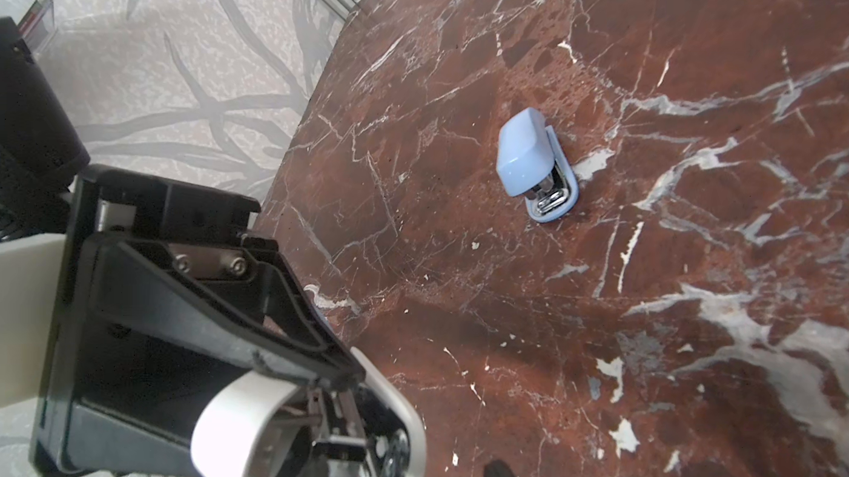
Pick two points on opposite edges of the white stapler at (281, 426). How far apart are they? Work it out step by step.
True size ≈ 5.5 cm
Edges: (199, 416), (426, 444)
Apparent size = √((426 - 199)² + (444 - 416)²) = 229 px
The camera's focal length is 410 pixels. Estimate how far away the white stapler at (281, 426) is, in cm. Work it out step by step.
Distance from the camera = focal length · true size / apparent size = 410 · 5.5 / 229 = 9.8 cm
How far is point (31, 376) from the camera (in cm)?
13.1
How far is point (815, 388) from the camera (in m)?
0.123
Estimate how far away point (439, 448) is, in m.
0.215
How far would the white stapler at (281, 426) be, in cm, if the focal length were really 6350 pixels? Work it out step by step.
Distance from the camera = focal length · true size / apparent size = 6350 · 5.5 / 229 = 152.5 cm
